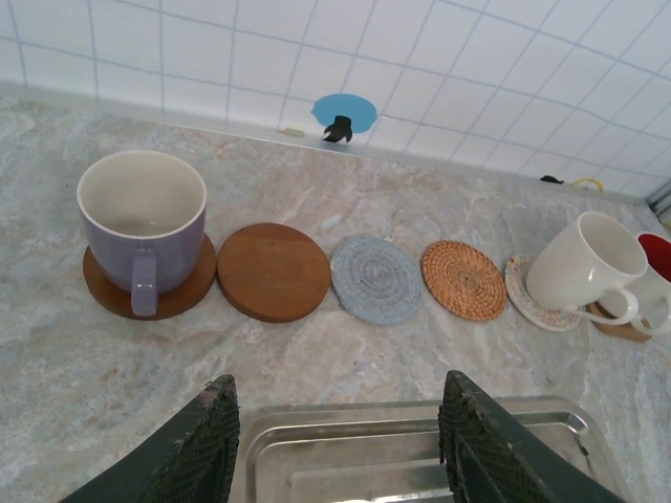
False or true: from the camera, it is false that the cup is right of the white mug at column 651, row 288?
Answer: true
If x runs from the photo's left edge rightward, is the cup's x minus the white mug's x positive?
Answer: no
